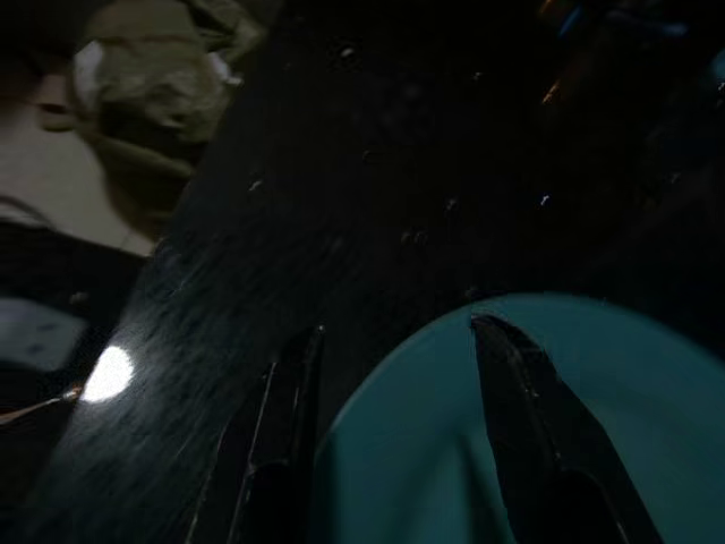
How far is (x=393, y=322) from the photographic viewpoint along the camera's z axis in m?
0.186

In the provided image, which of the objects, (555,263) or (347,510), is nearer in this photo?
(347,510)

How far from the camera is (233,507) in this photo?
0.063 m

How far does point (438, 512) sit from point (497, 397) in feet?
0.195

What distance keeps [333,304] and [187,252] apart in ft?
0.204

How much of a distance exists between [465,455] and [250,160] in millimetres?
159

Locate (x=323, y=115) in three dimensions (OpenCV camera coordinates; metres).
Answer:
(-0.021, -0.082, 0.249)

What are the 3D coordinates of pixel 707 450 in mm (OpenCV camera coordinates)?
(128, 68, 168)

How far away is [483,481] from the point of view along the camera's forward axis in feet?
0.462

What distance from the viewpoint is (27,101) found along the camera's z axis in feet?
3.330

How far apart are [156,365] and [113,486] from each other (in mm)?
38

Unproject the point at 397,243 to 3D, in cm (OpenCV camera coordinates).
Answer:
(1.6, -1.1, 21.2)

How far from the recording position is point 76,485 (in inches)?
5.00

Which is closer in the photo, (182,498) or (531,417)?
(531,417)

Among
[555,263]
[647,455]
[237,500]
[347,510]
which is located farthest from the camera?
[555,263]

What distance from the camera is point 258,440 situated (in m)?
0.072

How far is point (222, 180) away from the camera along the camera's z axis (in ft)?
0.681

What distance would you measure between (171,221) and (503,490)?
0.158 m

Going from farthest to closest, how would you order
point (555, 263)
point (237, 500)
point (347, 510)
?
point (555, 263)
point (347, 510)
point (237, 500)

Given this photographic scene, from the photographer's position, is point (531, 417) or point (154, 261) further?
point (154, 261)

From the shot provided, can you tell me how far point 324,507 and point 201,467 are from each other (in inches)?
1.61

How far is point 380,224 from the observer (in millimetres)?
216

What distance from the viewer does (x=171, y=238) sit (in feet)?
0.602
